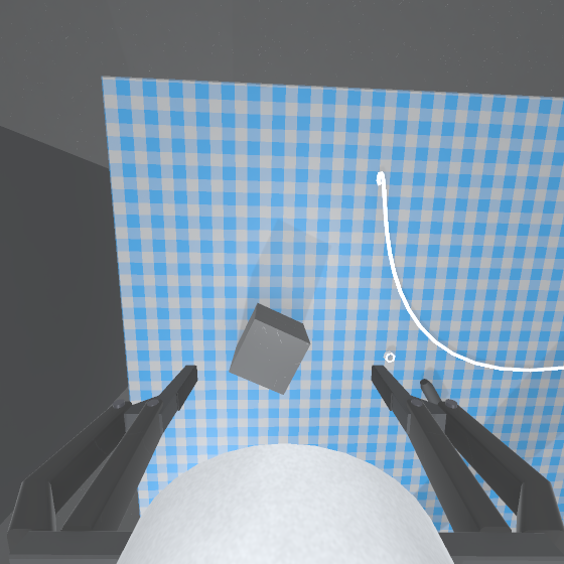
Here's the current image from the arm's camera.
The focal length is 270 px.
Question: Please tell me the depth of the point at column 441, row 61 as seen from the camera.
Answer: 96.2 centimetres

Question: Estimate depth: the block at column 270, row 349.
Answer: 22.8 centimetres

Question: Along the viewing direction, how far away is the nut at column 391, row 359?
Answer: 28.8 centimetres

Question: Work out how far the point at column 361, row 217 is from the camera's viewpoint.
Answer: 26.3 centimetres

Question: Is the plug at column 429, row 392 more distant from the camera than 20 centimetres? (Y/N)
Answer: Y

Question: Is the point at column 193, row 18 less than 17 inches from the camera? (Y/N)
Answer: N

